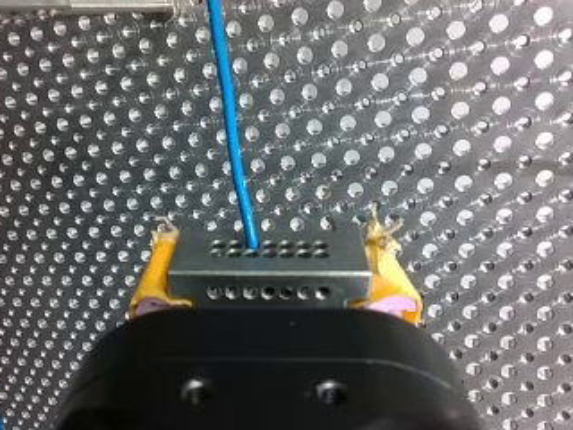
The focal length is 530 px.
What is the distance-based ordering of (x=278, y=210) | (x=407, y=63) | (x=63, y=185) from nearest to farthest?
1. (x=407, y=63)
2. (x=278, y=210)
3. (x=63, y=185)

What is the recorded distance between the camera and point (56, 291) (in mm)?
427

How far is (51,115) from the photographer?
0.37 m

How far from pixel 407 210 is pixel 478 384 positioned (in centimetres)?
12.2

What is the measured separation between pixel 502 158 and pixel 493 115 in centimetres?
2.4

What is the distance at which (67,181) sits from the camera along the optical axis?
0.39 metres

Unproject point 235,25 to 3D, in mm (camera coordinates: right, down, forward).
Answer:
(-29, -108, 309)

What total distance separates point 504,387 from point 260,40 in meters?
0.26

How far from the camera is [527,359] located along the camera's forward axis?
1.062 ft

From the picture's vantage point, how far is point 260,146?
329 mm

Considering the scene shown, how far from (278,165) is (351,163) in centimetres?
4.6

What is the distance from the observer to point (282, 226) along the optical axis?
0.34 metres

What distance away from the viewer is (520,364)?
1.073ft

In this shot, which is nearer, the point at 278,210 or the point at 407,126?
the point at 407,126

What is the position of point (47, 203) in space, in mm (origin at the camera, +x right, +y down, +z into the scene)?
(-179, -9, 397)

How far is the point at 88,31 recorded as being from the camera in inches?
13.29

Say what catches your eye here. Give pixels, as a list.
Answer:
- grey connector [265,278]
